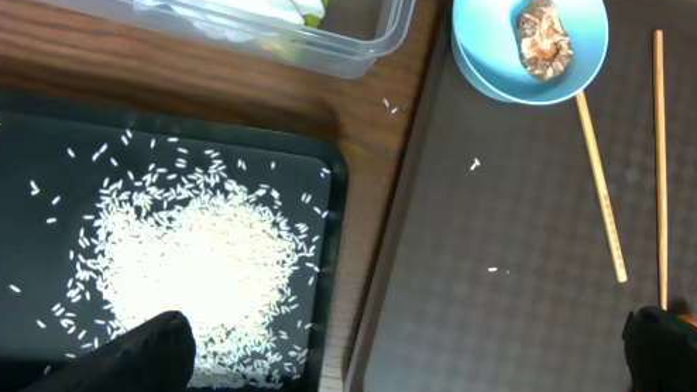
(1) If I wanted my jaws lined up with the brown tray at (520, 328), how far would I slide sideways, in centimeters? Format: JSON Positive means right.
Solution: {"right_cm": 8.7}
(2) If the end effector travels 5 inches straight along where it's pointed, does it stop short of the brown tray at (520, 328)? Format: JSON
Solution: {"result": true}
